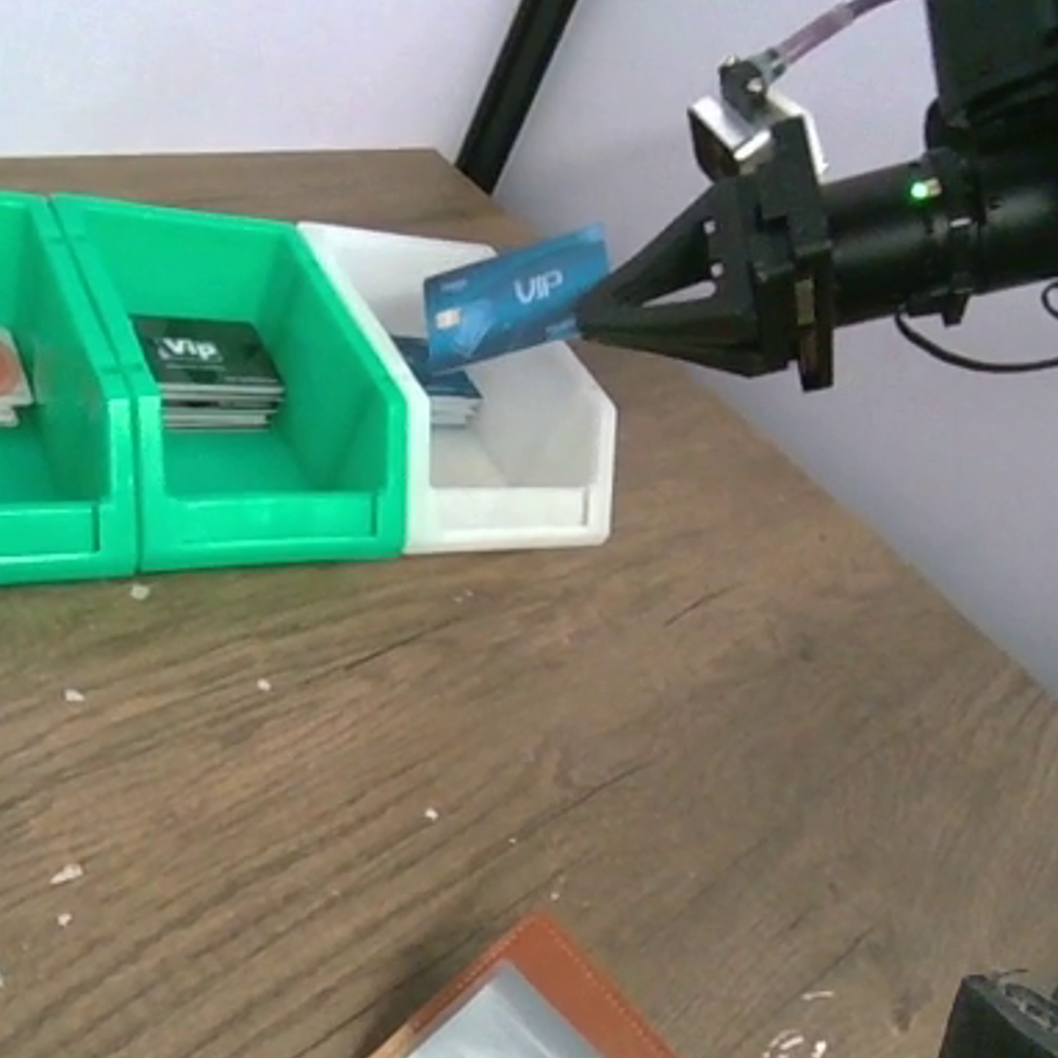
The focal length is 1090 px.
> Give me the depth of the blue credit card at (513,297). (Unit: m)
0.481 m
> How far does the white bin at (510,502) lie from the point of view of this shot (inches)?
20.2 in
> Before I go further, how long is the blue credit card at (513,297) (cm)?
8.2 cm
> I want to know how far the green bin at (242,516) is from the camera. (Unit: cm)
44.1 cm
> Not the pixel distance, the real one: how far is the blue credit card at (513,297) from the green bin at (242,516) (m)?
0.158 m
